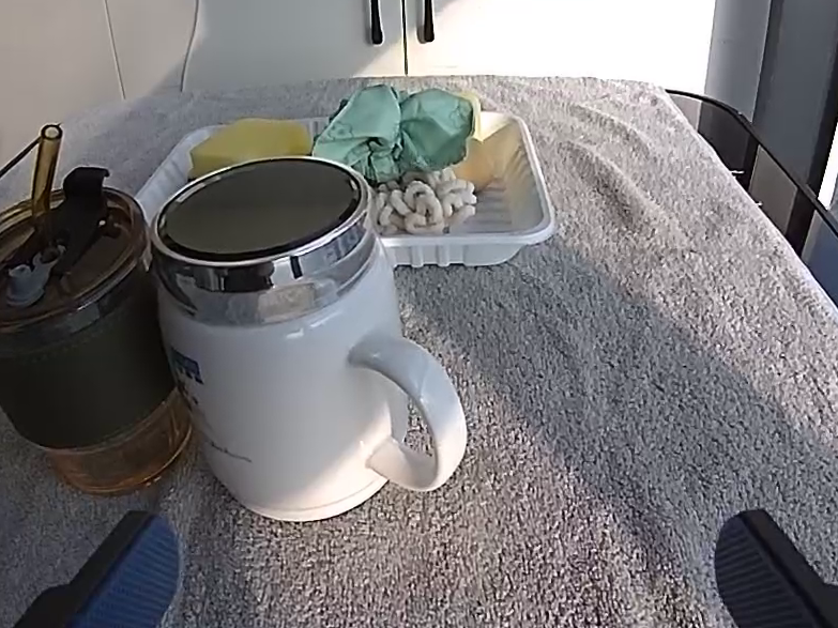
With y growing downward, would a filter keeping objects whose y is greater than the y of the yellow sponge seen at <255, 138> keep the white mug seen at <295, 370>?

yes

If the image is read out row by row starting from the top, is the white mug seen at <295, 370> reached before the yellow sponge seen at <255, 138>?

no

